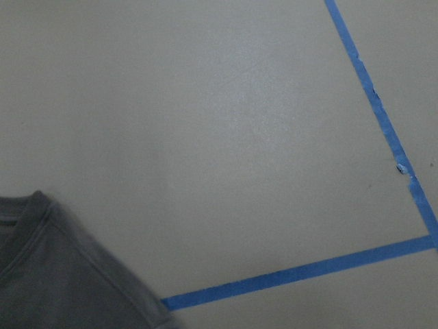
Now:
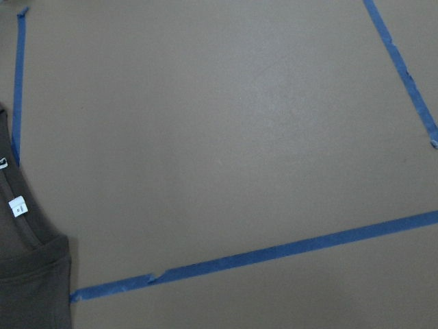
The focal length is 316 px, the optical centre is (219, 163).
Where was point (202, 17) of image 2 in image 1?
[159, 25]
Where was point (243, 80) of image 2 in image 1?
[202, 95]
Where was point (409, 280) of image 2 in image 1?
[374, 318]
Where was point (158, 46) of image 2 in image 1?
[110, 55]
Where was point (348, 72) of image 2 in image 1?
[312, 89]
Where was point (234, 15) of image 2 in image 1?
[194, 23]
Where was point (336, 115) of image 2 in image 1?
[299, 135]
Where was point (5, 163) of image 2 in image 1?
out of view
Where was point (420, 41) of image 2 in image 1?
[387, 57]
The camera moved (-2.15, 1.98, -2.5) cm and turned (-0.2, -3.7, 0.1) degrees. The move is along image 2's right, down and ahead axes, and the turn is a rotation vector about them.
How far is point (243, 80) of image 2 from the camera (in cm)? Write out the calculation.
In image 1: (202, 95)
Lens distortion: small
Without the rotation = (202, 95) rotated by (0.2, 3.7, -0.1) degrees = (222, 94)
Parallax in x = 222 - 243 = -21 px
Pixels from centre = 222 - 219 = 3 px
Depth = (focal length * move right - pixels from centre * move ahead) / parallax = (316 * (-2.15) - 3 * (-2.5)) / (-21) = (-679.4 - (-7.5)) / (-21) = -671.9 / (-21) = 32.0 cm
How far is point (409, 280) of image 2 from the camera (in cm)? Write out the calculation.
In image 1: (374, 318)
Lens distortion: small
Without the rotation = (374, 318) rotated by (0.2, 3.7, -0.1) degrees = (400, 322)
Parallax in y = 322 - 280 = 42 px
Pixels from centre = 322 - 163 = 159 px
Depth = (focal length * move down - pixels from centre * move ahead) / parallax = (316 * 1.98 - 159 * (-2.5)) / 42 = (625.68 - (-397.5)) / 42 = 1023.18 / 42 = 24.4 cm
